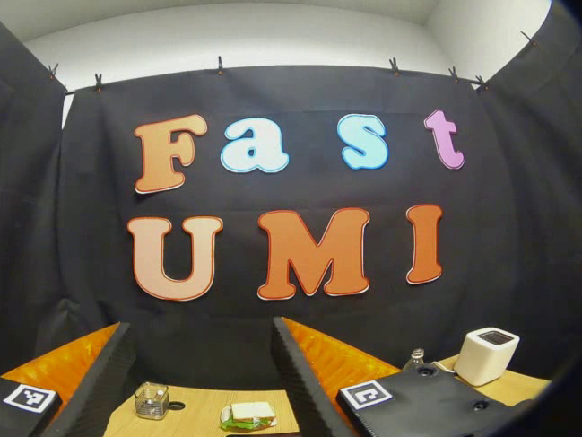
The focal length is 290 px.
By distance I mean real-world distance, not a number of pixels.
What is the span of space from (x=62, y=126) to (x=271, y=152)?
2.710ft

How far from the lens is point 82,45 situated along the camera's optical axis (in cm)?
140.3

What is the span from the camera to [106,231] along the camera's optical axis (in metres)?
0.832

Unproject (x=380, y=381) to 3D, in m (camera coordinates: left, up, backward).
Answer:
(-0.038, -0.065, -0.085)

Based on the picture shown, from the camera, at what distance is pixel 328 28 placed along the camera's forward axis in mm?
1668

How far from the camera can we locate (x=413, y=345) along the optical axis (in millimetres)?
893

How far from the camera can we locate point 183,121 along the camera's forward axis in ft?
3.043

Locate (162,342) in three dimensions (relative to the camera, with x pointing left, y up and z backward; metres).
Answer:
(0.385, -0.480, -0.802)

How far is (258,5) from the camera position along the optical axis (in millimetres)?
1654

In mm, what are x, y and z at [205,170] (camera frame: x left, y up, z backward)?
(278, 183, -905)

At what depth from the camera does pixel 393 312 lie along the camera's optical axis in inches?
35.67

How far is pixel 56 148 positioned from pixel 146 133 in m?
0.361

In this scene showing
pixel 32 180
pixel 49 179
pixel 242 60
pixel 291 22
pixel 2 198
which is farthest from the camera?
pixel 291 22

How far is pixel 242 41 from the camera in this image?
1.546 meters

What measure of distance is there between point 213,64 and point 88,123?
61.1 cm

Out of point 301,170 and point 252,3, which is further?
point 252,3

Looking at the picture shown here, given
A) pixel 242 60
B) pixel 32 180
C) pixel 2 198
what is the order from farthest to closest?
pixel 242 60 > pixel 32 180 > pixel 2 198

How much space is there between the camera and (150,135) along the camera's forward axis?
0.908m

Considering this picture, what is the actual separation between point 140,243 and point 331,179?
67.3 cm

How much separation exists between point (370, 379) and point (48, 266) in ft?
3.213

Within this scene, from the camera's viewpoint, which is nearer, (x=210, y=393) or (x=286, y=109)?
(x=210, y=393)

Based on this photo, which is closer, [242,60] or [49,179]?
[49,179]

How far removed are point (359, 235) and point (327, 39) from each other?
1609 millimetres
